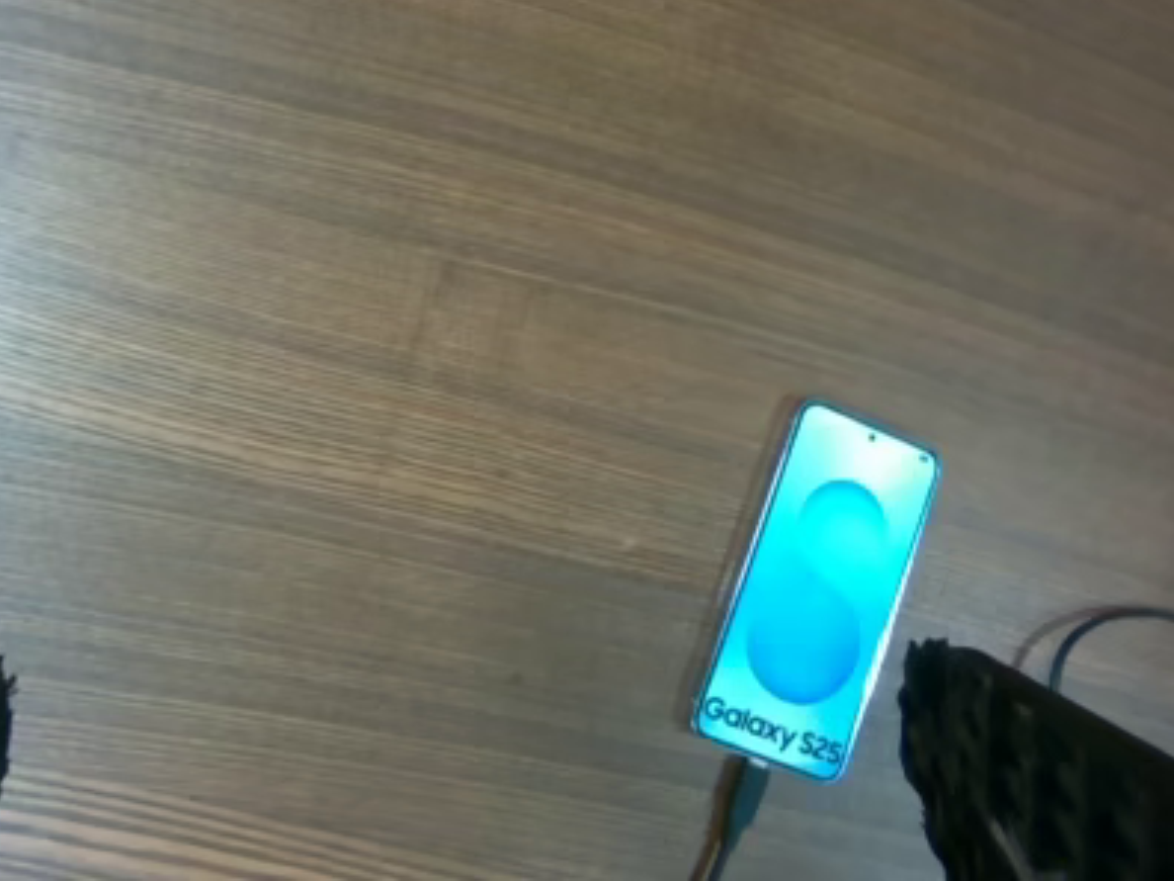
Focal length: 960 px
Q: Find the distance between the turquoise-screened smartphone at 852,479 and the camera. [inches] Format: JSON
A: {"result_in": 16.0}
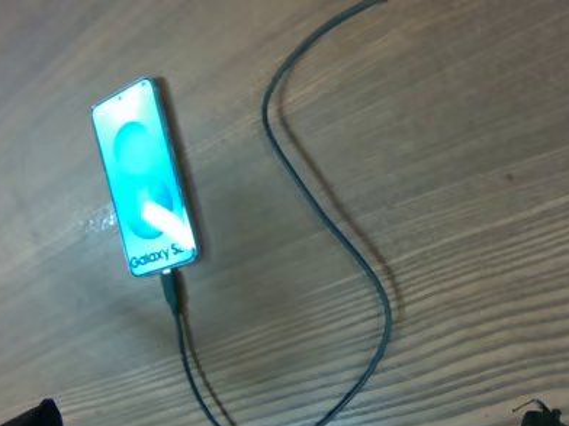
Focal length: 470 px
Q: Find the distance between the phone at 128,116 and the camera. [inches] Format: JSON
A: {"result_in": 14.5}
